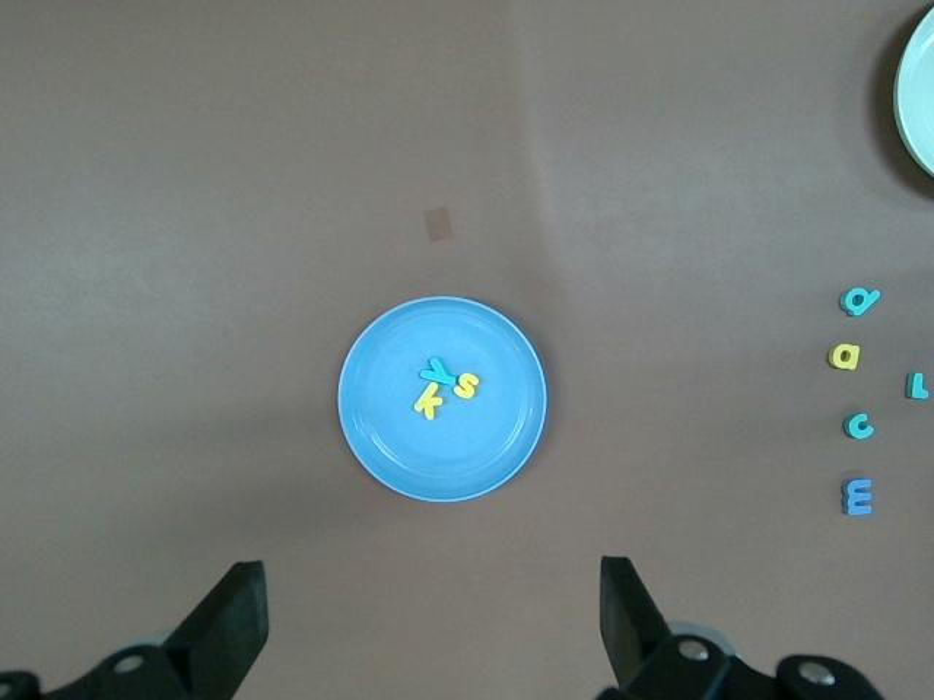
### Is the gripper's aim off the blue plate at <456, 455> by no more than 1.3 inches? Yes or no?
No

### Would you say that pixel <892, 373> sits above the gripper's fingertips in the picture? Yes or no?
Yes.

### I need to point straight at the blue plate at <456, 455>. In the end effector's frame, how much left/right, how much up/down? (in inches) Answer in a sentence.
In the gripper frame, pointing the fingers straight at the blue plate at <456, 455> calls for a shift of 0.2 inches to the left and 2.8 inches down.

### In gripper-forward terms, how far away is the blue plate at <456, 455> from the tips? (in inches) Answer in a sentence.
The fingertips would come level with the blue plate at <456, 455> after a forward move of 15.4 inches.

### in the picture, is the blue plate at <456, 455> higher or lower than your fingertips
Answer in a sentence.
The blue plate at <456, 455> is higher in the picture.

